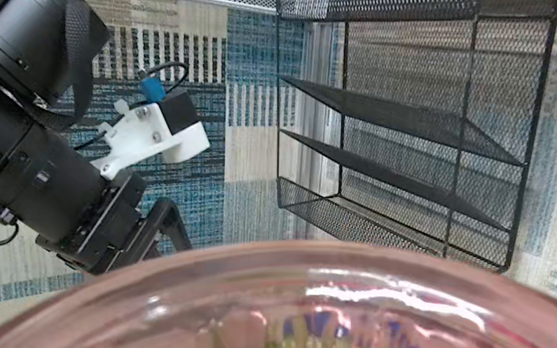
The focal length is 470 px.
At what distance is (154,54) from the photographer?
0.70 m

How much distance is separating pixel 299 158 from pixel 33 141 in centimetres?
58.9

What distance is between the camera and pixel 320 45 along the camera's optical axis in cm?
80.3

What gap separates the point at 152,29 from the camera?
69.2cm

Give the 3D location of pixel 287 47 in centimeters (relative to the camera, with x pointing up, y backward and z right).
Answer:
(18.5, -80.2, 1.6)

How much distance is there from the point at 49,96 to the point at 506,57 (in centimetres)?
47.5

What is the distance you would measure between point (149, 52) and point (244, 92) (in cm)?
15.5

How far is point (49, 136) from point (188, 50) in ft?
1.44

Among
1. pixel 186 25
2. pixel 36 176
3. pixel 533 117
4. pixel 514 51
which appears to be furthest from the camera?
pixel 186 25

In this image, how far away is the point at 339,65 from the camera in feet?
2.52

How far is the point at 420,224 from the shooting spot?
65.6 cm

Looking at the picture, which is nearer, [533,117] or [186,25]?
[533,117]

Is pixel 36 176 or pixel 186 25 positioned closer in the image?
pixel 36 176

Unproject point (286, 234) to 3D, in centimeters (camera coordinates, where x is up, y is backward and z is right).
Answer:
(-10.9, -88.0, 1.5)

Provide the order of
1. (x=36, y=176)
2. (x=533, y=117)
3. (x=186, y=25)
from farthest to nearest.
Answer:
(x=186, y=25)
(x=533, y=117)
(x=36, y=176)

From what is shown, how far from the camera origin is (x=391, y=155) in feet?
2.30

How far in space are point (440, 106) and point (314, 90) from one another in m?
0.18

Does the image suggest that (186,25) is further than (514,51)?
Yes

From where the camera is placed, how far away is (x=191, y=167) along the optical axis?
2.481ft

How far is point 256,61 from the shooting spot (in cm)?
78.2

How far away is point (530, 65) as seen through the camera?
20.60 inches

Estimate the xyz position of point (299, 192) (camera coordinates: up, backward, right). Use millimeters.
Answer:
(-34, -834, 38)

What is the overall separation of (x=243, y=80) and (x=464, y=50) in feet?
1.10
